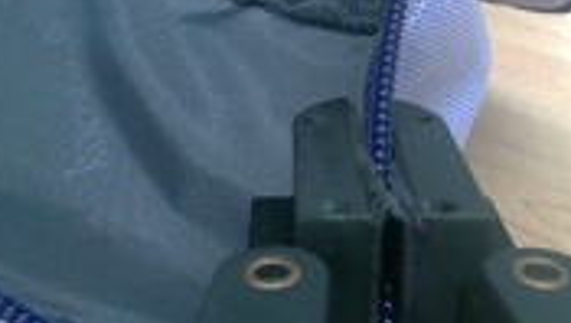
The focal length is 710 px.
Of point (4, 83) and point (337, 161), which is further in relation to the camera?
point (4, 83)

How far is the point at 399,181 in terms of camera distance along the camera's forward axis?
3.35 inches

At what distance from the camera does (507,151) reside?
23.2 cm

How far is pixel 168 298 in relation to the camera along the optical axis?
0.101 m

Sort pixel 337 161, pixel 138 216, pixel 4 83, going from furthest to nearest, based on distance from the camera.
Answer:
pixel 4 83 > pixel 138 216 > pixel 337 161

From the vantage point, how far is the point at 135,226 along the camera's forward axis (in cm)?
11.4

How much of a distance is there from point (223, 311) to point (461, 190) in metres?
0.031

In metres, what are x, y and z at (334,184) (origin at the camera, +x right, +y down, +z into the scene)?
(0.006, 0.003, 0.083)

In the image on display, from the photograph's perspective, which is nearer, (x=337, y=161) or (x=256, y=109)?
(x=337, y=161)

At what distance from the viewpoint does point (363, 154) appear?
0.294 feet

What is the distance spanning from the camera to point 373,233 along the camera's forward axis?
0.255ft

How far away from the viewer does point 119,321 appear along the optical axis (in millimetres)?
99

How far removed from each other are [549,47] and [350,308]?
0.207 m

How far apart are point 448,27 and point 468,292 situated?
66 mm

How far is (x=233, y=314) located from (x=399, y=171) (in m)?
0.031

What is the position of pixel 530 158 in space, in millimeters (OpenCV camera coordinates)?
(80, -1, 230)

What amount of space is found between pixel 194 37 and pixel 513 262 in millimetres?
99

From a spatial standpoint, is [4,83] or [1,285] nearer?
[1,285]

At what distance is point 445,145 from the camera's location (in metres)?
0.090

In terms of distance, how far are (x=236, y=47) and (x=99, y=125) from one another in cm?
3.4

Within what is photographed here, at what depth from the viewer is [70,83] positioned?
0.146 m

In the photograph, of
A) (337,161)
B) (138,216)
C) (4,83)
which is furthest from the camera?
(4,83)

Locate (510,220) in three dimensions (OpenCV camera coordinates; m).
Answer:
(0.069, 0.018, 0.218)
